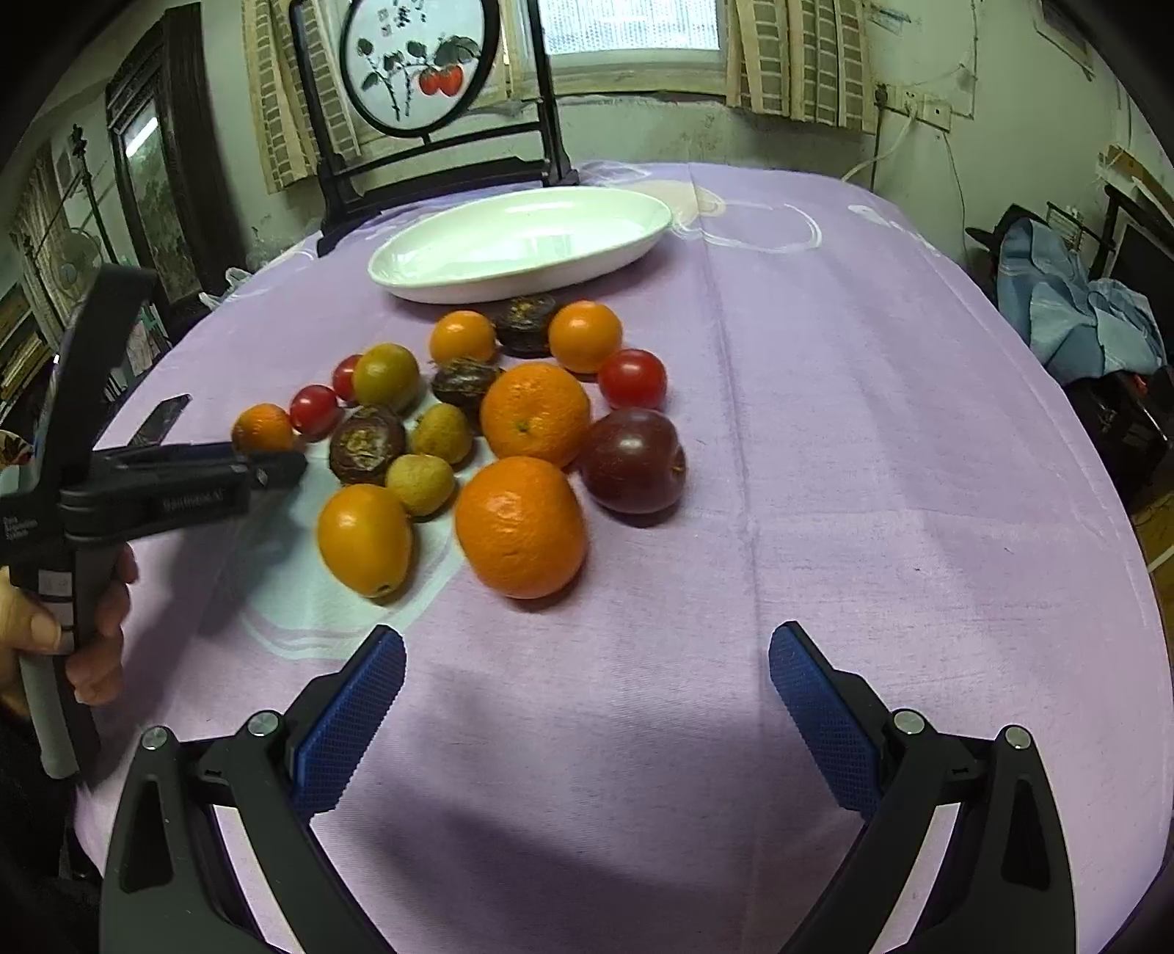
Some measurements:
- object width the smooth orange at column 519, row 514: 0.038 m.
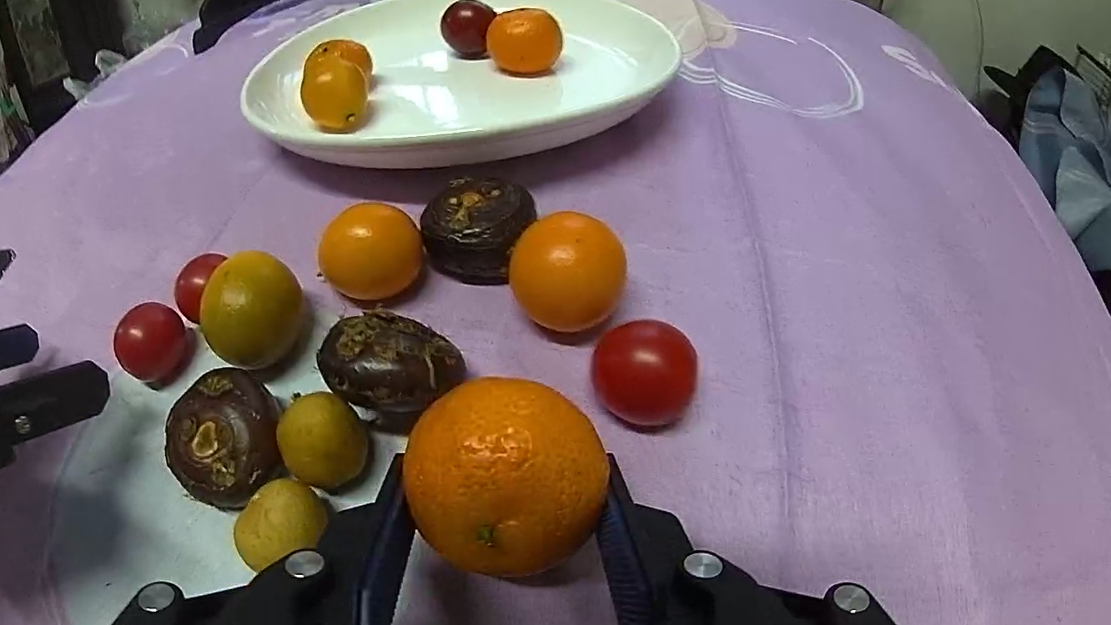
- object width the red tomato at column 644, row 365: 0.029 m.
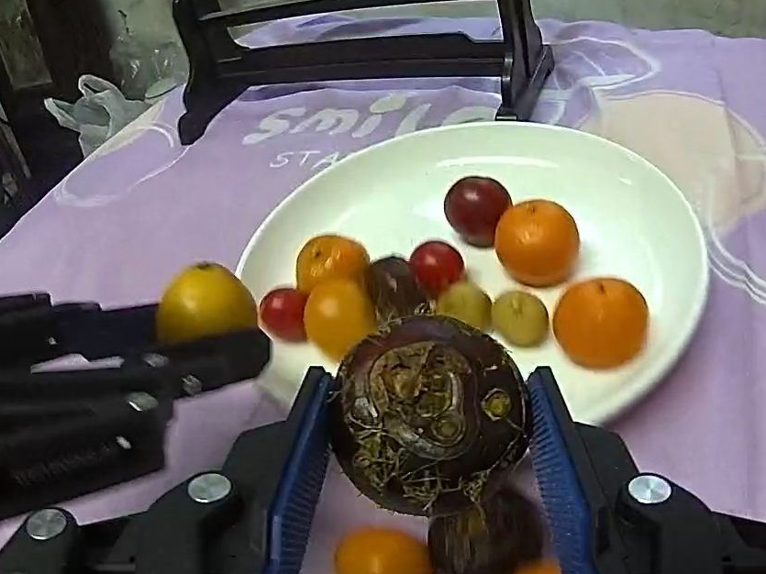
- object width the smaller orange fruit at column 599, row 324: 0.043 m.
